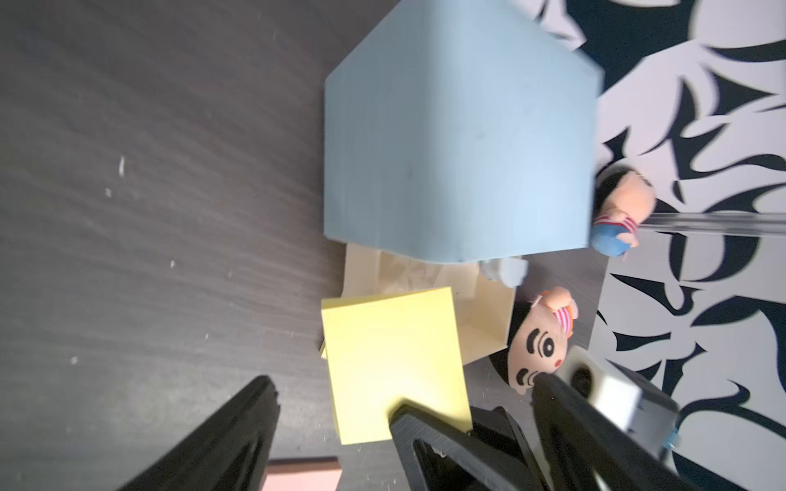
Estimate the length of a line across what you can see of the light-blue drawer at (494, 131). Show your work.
Real size ~ 21.4 cm
Edge pixels: (323, 131), (594, 132)
Size in the image = sqrt((594 - 323)**2 + (132 - 131)**2) = 271 px
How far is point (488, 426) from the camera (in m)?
0.164
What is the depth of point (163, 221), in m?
0.193
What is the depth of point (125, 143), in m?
0.180
